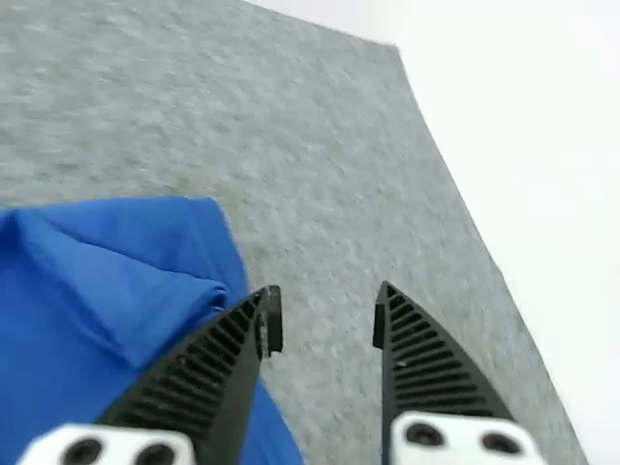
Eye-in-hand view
### Report the depth value at the blue shirt at [88, 300].
Approx. 8.0 in

### Need the closer of the spot at pixel [489, 219] and the spot at pixel [367, 270] to the camera.
The spot at pixel [367, 270]

### From the camera, how far is the spot at pixel [279, 394]?
Approx. 9.5 in

### Could you check which is nearer to the camera, the spot at pixel [114, 290] or the spot at pixel [447, 191]?
The spot at pixel [114, 290]

